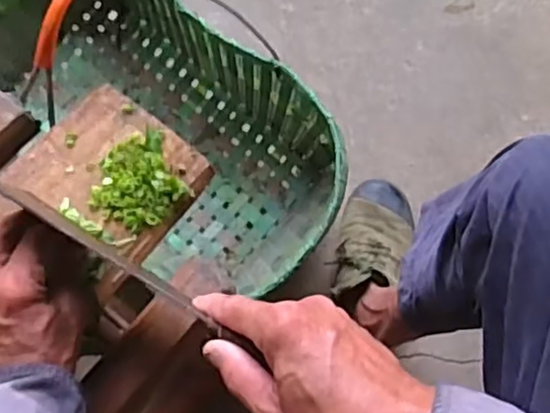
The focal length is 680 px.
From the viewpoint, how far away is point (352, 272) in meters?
0.836

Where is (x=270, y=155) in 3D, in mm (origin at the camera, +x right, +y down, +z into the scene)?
(-2, -70, 940)

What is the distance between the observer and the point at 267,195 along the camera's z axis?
3.081 feet

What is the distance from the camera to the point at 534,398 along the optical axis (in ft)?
1.511

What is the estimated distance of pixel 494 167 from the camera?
0.498 meters

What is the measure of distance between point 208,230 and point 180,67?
0.237 metres

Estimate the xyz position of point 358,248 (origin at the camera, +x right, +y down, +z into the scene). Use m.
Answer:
(0.110, 0.053, 0.863)

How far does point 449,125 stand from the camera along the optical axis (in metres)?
0.994

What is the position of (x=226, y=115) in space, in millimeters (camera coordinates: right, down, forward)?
(-63, -126, 955)

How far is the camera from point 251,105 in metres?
0.924

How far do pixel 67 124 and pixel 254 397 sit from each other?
329 millimetres

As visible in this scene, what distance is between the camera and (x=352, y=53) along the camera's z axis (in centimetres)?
102.5

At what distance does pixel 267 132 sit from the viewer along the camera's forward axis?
0.939 metres

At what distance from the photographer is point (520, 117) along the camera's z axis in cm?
98.7
